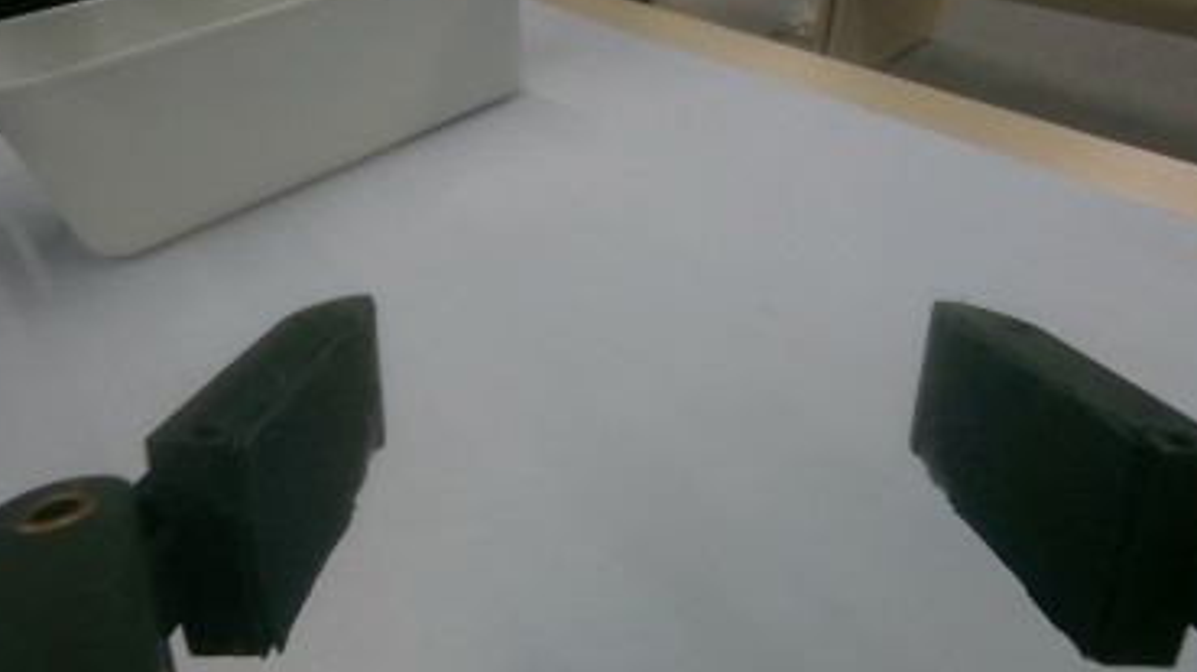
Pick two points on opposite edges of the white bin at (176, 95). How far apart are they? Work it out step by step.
True size ≈ 25.4 cm
Edge pixels: (17, 149), (517, 25)
Size in the image = √((517 − 17)² + (149 − 25)²) = 515 px
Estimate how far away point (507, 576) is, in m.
0.210
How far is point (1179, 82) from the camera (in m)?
1.833
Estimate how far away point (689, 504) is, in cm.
22.5
